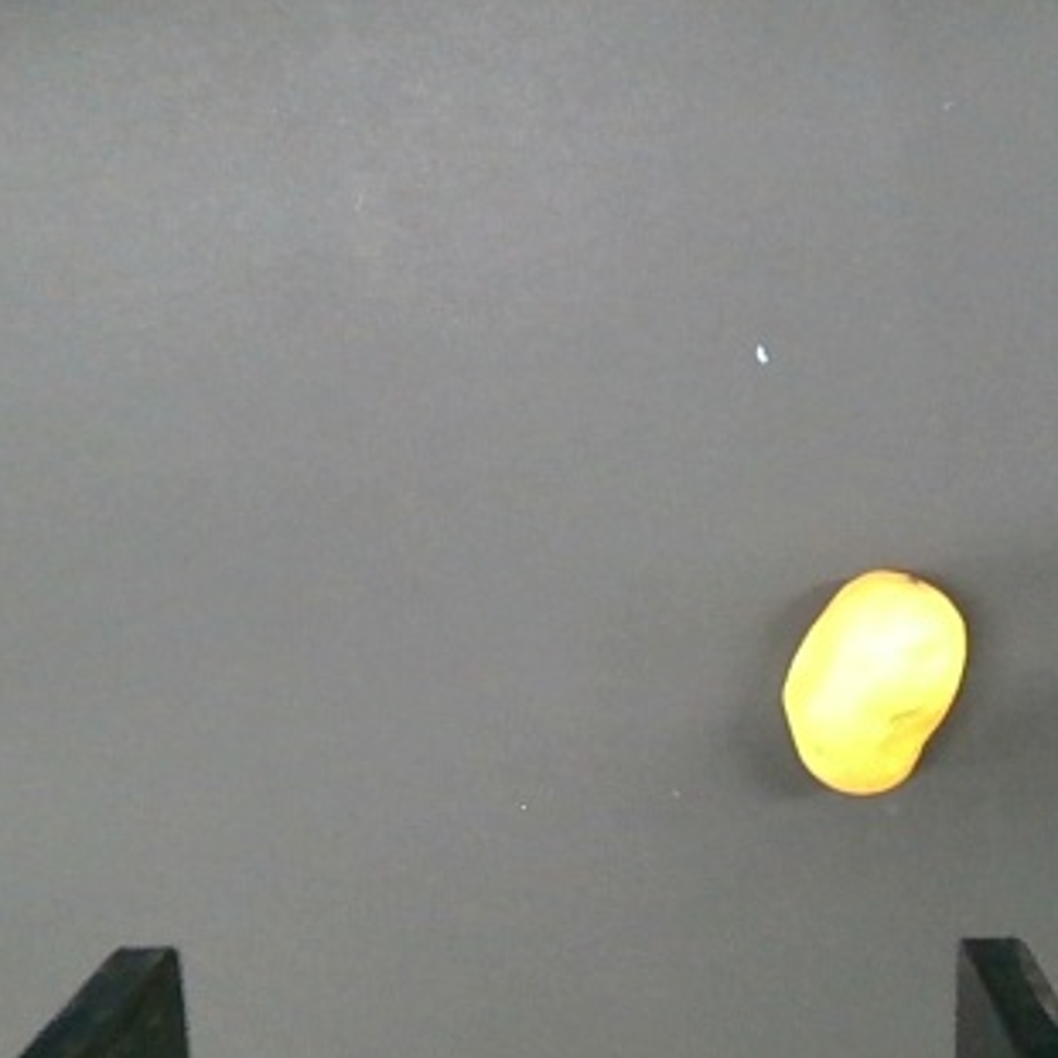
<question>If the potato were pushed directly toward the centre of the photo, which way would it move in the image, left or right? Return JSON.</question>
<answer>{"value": "left"}</answer>
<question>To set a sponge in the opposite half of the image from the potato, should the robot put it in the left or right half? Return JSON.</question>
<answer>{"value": "left"}</answer>
